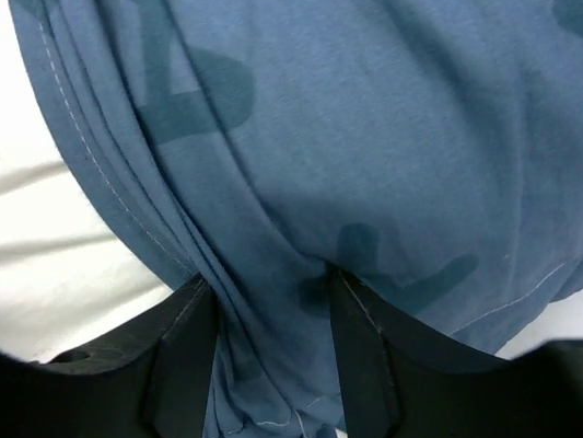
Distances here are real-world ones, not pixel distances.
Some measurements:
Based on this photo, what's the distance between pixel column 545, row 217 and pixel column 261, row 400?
11.5 centimetres
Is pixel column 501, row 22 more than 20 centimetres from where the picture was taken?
no
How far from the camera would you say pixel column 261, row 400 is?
16.0 centimetres
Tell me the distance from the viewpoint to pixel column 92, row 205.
12.0 centimetres
